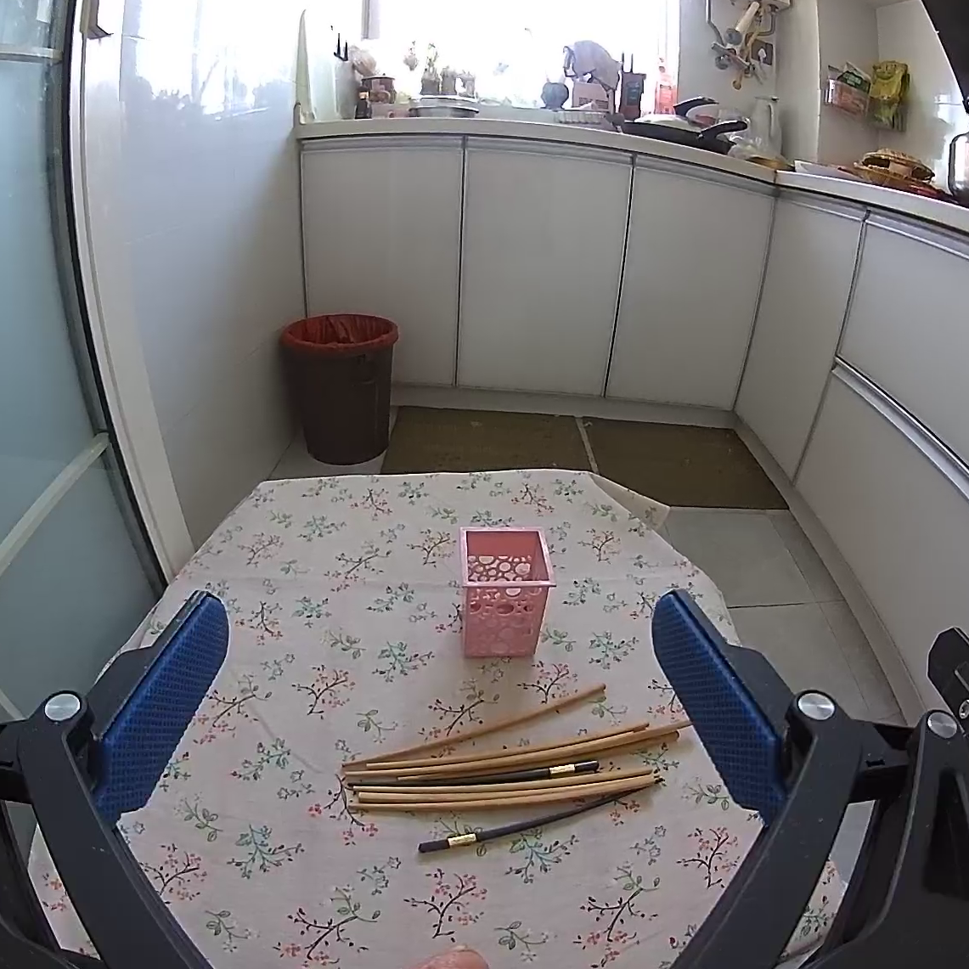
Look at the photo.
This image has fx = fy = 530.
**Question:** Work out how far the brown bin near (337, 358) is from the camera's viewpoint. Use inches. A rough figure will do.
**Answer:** 42 in.

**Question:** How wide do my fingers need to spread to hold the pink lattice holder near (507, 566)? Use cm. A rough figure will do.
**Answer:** It's about 7 cm across.

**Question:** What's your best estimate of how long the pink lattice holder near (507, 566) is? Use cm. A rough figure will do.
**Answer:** Around 12 cm long.

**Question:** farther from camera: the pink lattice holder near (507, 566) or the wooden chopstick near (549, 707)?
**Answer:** The pink lattice holder is the farther one.

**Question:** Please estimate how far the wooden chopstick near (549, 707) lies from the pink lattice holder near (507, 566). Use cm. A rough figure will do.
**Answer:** The distance is about 14 cm.

